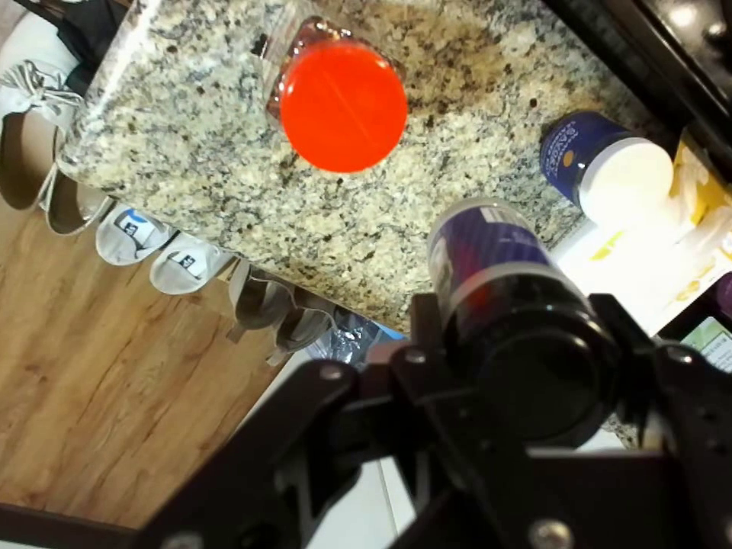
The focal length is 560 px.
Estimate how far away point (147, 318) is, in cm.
141.9
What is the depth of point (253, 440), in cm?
9.7
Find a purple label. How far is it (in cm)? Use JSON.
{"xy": [585, 132], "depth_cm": 40.4}
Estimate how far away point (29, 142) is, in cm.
69.1
